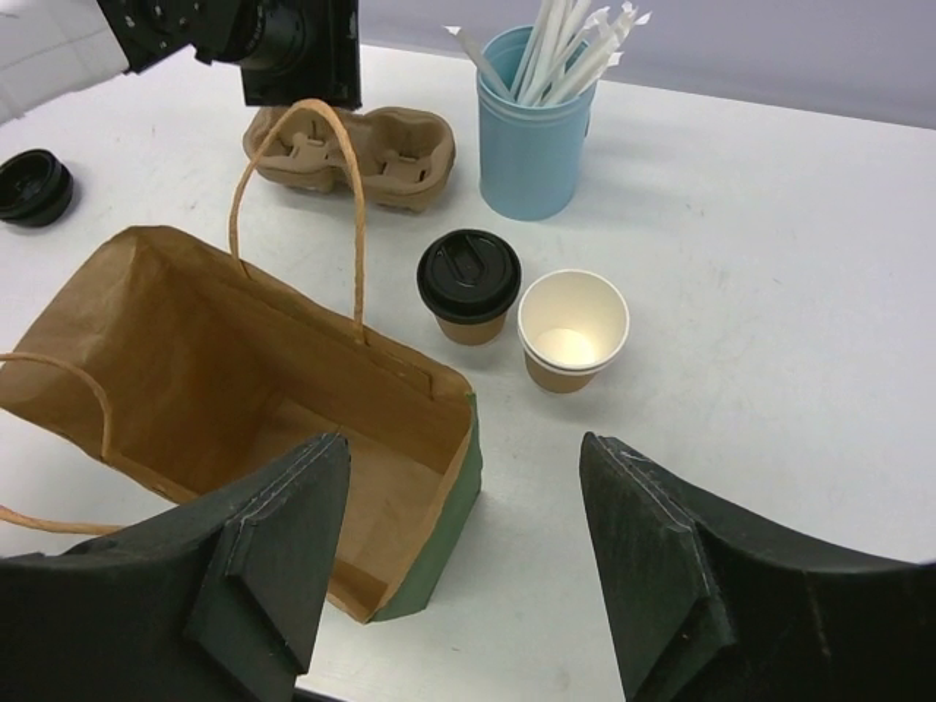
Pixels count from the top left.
To get to the lid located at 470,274 in this view, which way must the bag located at 220,366 slide, left or right?
Answer:
Right
Say the robot moves its gripper 20 cm forward in the direction it's pointing. Would the fingertips end up short of where they'd be level with the lid?
Answer:
Yes
